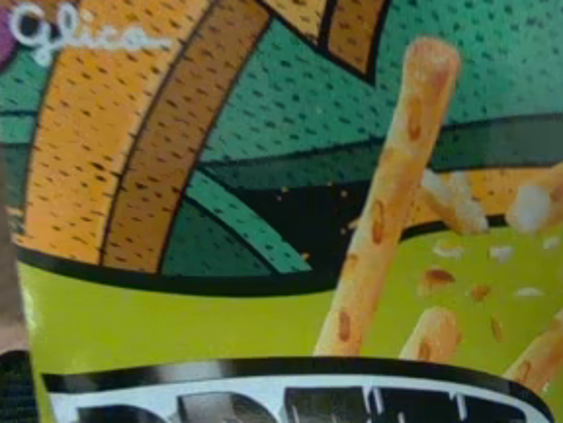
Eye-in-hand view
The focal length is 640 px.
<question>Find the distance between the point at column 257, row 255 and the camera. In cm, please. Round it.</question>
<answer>7</answer>
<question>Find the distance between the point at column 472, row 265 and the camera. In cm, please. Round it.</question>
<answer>7</answer>
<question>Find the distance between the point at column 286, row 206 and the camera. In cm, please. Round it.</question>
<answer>7</answer>
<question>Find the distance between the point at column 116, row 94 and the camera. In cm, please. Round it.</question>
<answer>7</answer>
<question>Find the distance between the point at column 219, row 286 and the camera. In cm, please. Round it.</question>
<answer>7</answer>
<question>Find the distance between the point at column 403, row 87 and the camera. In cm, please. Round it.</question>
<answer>6</answer>
